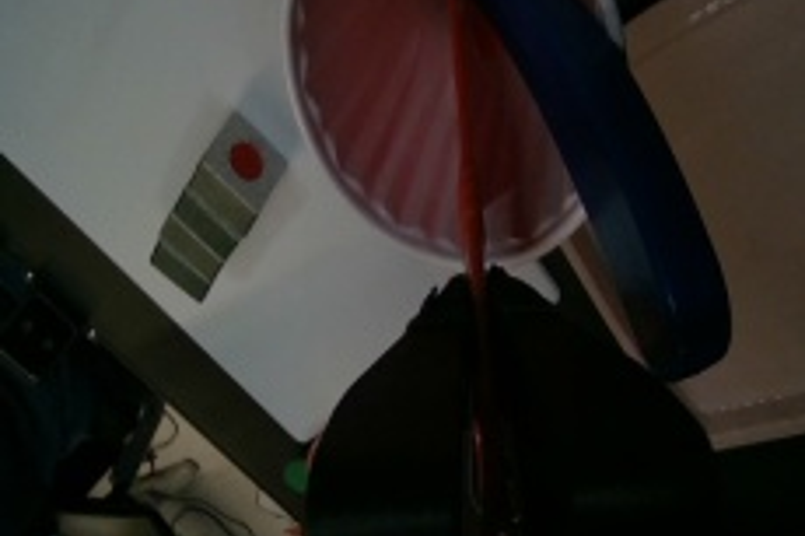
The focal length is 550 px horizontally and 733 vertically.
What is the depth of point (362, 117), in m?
0.200
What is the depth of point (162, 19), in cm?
30.5
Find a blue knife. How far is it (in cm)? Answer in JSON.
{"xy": [593, 124], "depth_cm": 12.7}
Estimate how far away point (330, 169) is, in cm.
18.7
